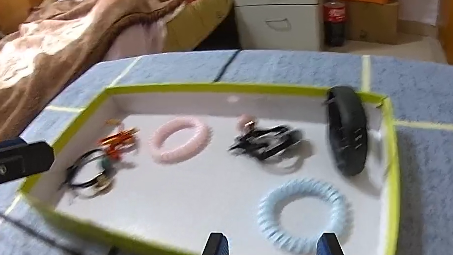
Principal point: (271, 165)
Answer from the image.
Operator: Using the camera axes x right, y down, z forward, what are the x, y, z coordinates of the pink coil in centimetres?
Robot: -6.0, -1.7, 24.6
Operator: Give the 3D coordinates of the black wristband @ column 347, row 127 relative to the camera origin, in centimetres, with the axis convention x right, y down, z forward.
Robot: 4.6, -2.3, 17.5
